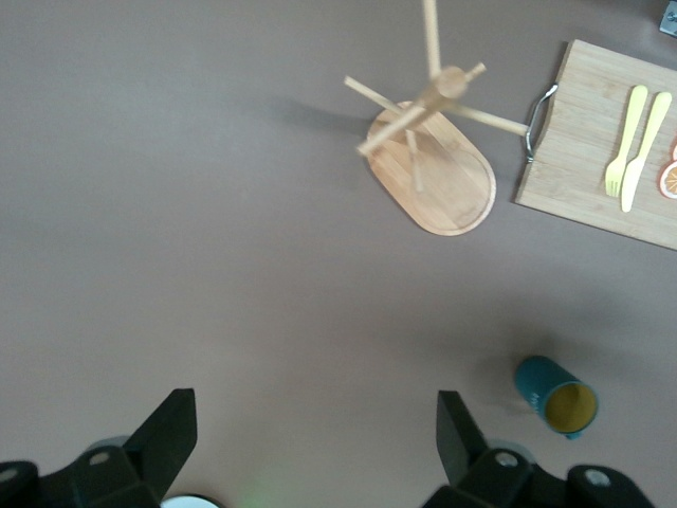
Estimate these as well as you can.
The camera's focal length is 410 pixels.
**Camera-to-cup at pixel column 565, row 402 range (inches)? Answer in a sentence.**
The distance between the lens and the cup at pixel column 565, row 402 is 24.1in.

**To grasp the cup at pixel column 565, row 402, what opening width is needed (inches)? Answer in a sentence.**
A grasp on the cup at pixel column 565, row 402 requires a jaw opening of about 2.9in.

